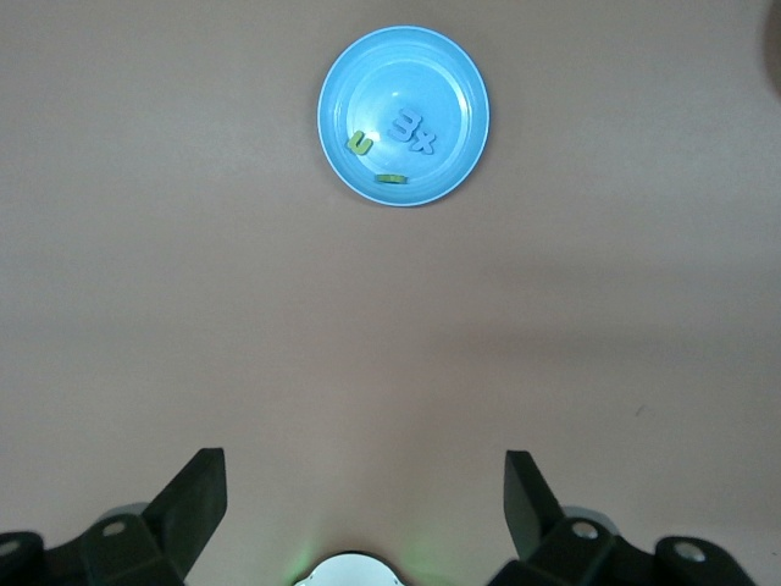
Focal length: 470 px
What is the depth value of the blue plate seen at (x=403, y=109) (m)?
It's 0.562 m away.

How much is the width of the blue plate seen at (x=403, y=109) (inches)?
It's about 7.8 in across.

